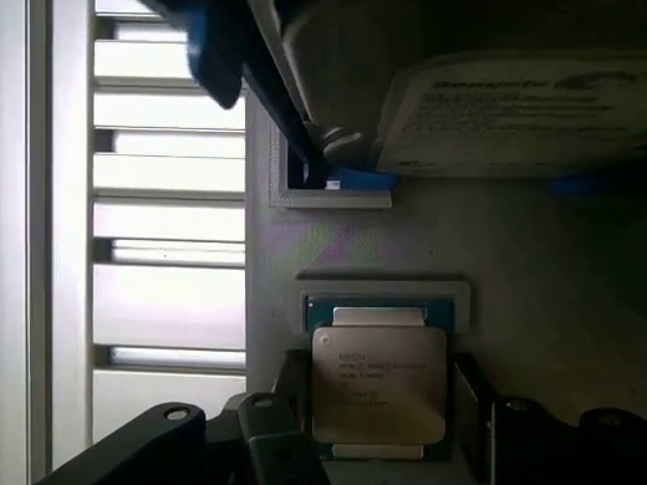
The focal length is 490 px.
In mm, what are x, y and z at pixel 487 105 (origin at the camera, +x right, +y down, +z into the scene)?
(22, -18, 64)

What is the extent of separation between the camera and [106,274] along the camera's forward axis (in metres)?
0.18

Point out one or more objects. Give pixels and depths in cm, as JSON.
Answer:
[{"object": "grey fixture", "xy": [538, 260], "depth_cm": 16.5}, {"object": "cpu", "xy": [377, 382], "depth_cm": 14.7}, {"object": "silver hard drive", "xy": [538, 112], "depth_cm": 6.8}]

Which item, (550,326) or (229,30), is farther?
(550,326)

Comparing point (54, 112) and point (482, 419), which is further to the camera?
point (54, 112)

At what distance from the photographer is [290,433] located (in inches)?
3.68

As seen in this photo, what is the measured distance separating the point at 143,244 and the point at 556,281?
147mm

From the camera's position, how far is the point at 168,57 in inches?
6.88

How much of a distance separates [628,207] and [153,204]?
0.545 ft

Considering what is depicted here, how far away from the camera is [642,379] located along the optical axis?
0.17 metres

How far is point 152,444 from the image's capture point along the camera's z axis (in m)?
0.09

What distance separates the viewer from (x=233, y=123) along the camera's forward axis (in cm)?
17.5

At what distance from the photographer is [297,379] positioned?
12.9 cm

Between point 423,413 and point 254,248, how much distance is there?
77 mm

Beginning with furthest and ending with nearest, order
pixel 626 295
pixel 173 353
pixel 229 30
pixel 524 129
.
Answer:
1. pixel 173 353
2. pixel 626 295
3. pixel 524 129
4. pixel 229 30

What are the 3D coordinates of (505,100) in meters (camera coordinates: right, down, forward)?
(0.023, -0.018, 0.061)

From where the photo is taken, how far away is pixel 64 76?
178mm

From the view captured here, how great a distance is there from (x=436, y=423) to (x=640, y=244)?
0.304 ft
